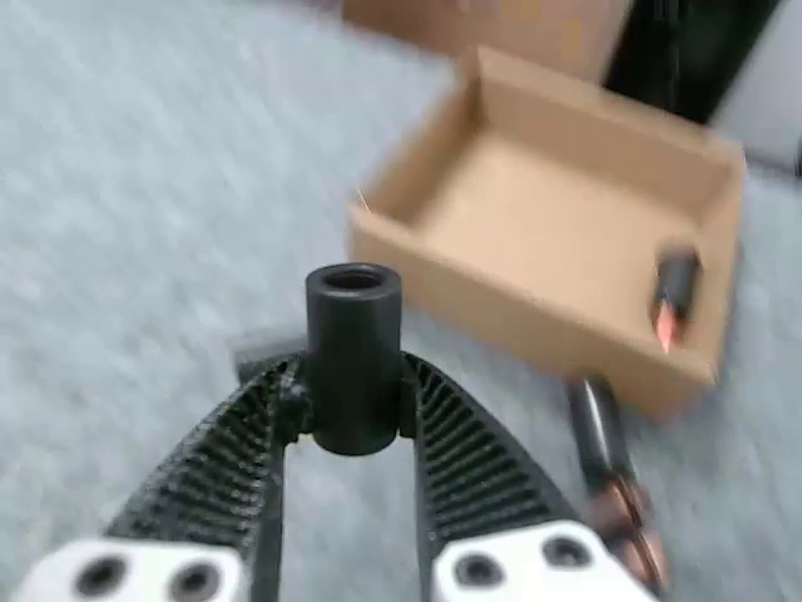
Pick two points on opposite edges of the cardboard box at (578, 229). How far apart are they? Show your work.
Actual size ~ 17.6 cm
Endpoints: (398, 154), (730, 293)
Size in pixels = sqrt((730 - 398)**2 + (293 - 154)**2) = 360 px
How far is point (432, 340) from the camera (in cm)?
26.4
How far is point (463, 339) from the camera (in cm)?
26.6
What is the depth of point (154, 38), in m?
0.440
